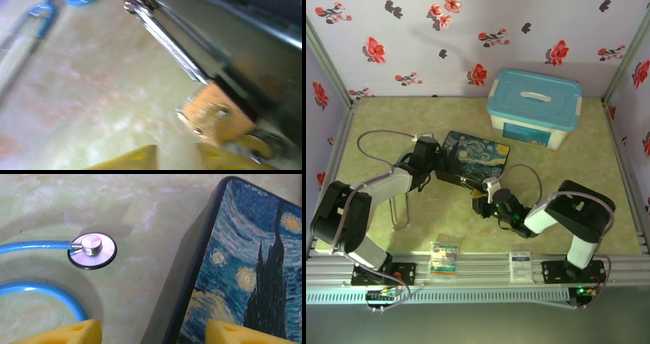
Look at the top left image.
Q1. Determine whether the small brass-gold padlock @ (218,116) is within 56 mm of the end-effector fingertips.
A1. Yep.

